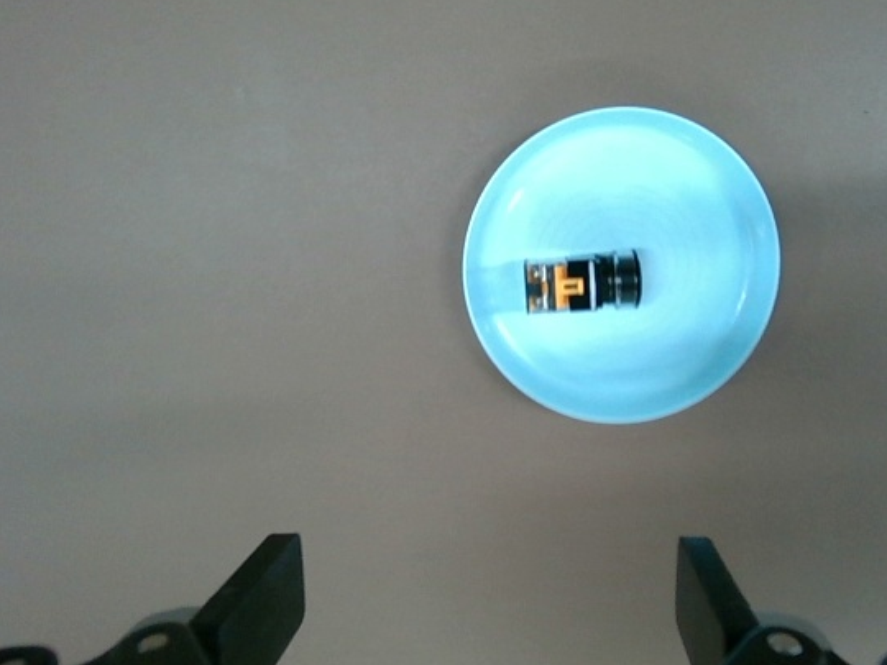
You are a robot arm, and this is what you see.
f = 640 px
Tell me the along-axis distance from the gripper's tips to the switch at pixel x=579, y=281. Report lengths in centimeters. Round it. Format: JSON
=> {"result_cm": 20}
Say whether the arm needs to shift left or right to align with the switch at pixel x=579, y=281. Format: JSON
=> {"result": "right"}
